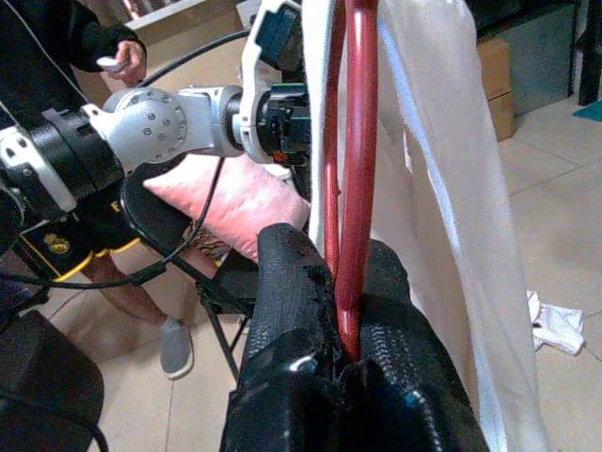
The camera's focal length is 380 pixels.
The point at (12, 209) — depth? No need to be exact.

Around 26 cm.

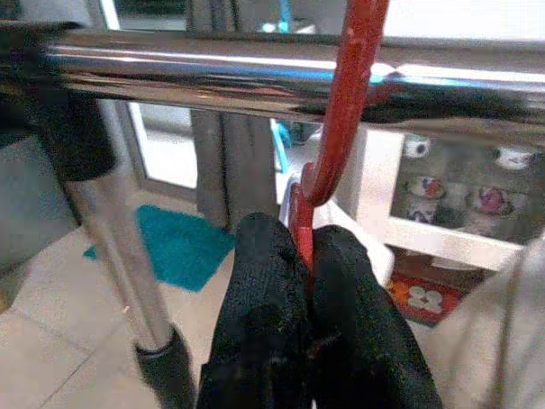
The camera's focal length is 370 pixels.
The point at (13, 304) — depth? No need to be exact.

Around 105 cm.

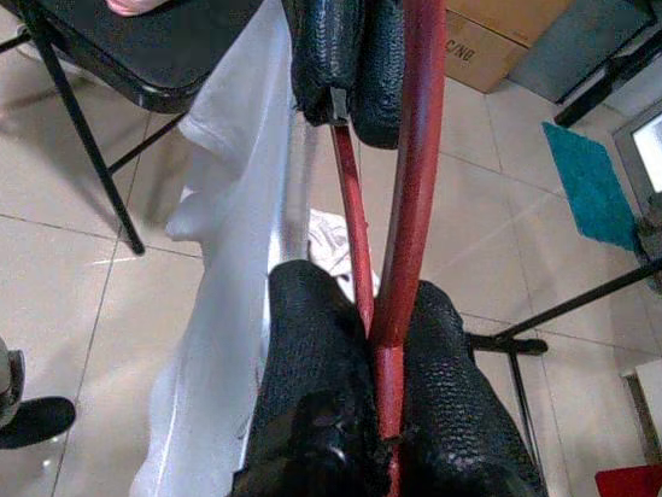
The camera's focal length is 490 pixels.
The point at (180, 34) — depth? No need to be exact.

Around 76 cm.

